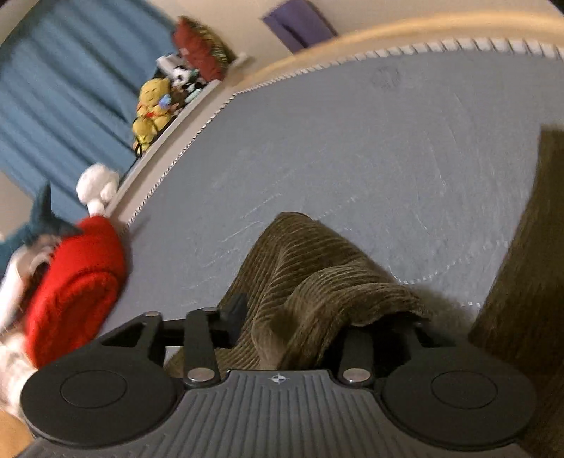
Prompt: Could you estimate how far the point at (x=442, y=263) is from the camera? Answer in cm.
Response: Estimated at 16.5 centimeters.

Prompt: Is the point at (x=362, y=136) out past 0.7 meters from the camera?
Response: no

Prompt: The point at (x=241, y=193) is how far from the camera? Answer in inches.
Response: The camera is 18.1 inches from the point at (x=241, y=193).

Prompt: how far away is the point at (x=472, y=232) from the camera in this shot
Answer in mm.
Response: Depth: 158 millimeters.

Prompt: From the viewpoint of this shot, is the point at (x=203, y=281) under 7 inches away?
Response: no

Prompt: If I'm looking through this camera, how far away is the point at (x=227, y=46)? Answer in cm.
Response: 102.6 centimeters or so.

